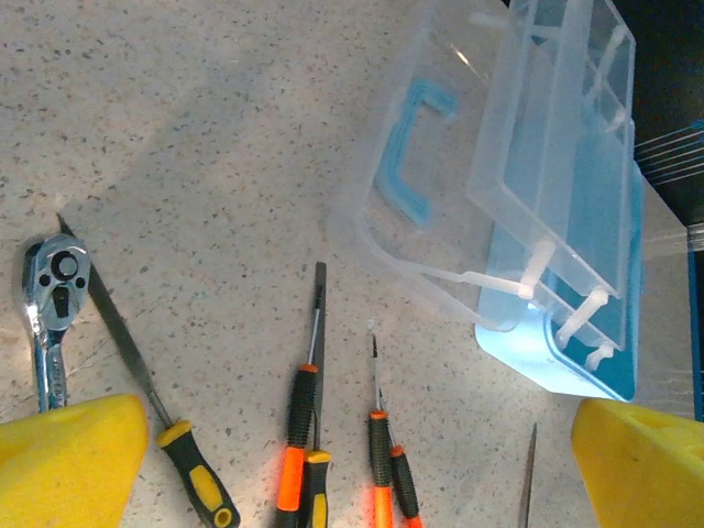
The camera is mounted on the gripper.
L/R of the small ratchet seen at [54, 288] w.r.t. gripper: left
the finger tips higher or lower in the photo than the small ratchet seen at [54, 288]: lower
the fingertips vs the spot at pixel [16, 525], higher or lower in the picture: higher
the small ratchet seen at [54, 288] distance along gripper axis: 8.4 cm
